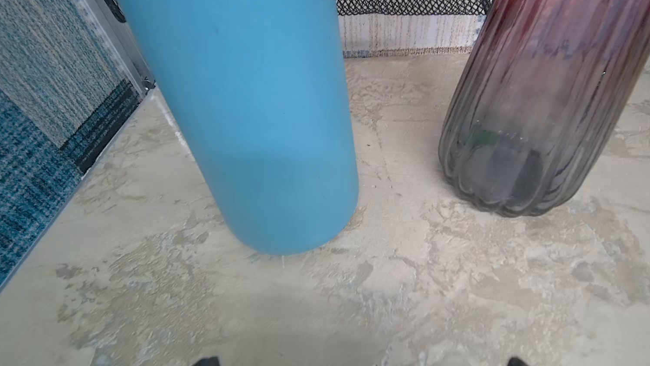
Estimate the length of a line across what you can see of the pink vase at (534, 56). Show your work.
Physical span ≈ 8.4 cm
Edges: (481, 30), (626, 100)
Span in the image = √((626 − 481)² + (100 − 30)²) = 161 px
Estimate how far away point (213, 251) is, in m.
0.206
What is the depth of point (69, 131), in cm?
31.2
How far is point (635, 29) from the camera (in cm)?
13.0
